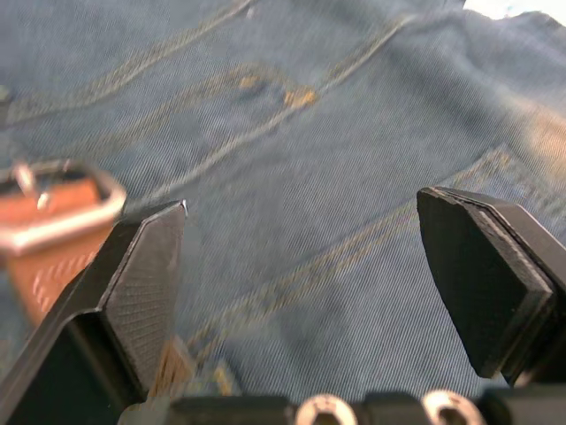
pixel (123, 127) to pixel (506, 65) straight line (cm)	26.8
distance from camera to pixel (302, 336) (cm)	13.6
which nearer pixel (104, 76) vs pixel (506, 65)	pixel (104, 76)
far object pixel (508, 64) vs pixel (306, 237)	pixel (508, 64)
pixel (87, 59) depth from viewpoint (cm)	19.0
pixel (123, 127) range from camera (cm)	17.1
